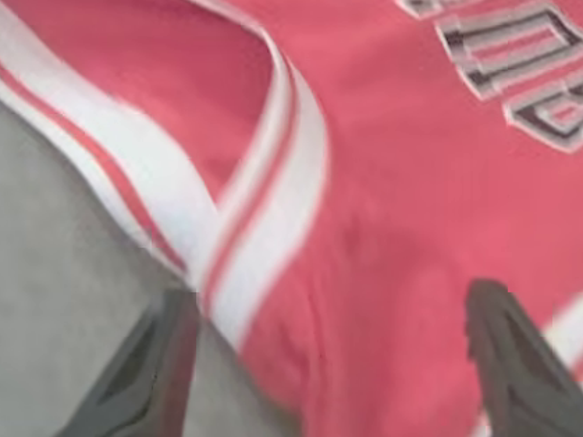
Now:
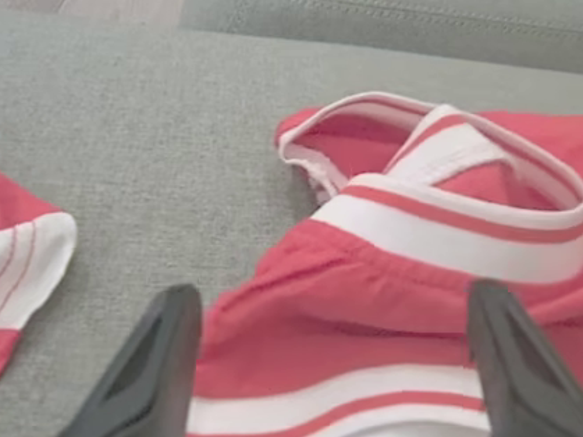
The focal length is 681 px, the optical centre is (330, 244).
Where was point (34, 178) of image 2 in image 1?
out of view
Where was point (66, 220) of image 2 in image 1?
out of view
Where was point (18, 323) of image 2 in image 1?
out of view
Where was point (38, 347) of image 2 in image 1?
out of view
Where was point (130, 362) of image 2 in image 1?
on the gripper
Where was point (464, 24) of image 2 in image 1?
out of view
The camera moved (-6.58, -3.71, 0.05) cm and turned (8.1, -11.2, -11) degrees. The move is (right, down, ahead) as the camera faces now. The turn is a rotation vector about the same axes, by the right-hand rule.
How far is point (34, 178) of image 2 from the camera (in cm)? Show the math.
In image 1: out of view, so can't triangulate
Depth by eye ≈ 22.8 cm
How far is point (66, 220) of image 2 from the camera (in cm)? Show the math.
In image 1: out of view, so can't triangulate
Depth by eye ≈ 19.3 cm
